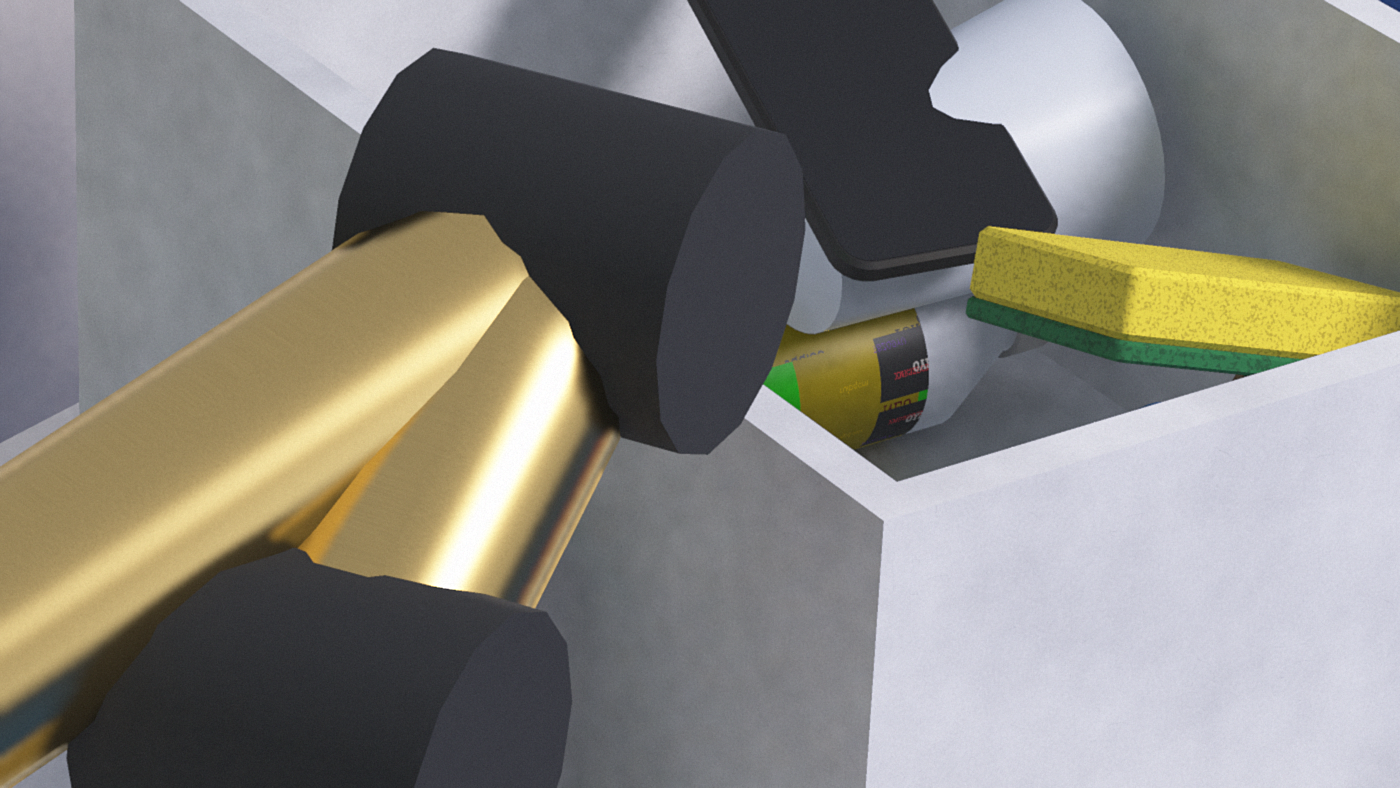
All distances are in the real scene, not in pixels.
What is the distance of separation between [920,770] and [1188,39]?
36.3 centimetres

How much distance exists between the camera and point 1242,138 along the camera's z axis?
63.27 inches

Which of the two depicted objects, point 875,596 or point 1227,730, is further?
point 1227,730

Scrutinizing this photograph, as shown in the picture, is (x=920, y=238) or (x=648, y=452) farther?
(x=920, y=238)

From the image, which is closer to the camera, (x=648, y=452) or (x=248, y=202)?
(x=648, y=452)

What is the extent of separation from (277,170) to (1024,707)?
28.9cm

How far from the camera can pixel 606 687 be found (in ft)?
4.64

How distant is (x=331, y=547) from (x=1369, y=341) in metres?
0.35

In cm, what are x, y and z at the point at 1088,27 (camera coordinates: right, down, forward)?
(11.5, -10.8, 160.9)

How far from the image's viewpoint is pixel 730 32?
1591 mm

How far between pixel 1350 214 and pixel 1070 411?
14.7cm

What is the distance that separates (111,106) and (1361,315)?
14.39 inches

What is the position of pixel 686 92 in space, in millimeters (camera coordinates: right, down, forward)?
(-4, -95, 1713)

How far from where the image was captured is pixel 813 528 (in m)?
1.31

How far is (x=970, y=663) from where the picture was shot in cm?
132.1

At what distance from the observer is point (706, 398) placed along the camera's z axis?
1.18m

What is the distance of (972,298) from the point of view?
4.993 ft

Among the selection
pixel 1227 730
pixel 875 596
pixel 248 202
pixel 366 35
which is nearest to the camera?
pixel 875 596

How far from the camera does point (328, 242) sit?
1.49 metres

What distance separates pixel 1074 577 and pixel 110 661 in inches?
11.94

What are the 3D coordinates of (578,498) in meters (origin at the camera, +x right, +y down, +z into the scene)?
(-0.026, 0.022, 1.160)

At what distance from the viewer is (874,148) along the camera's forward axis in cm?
157.1

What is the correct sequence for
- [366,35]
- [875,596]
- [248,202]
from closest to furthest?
[875,596] < [248,202] < [366,35]
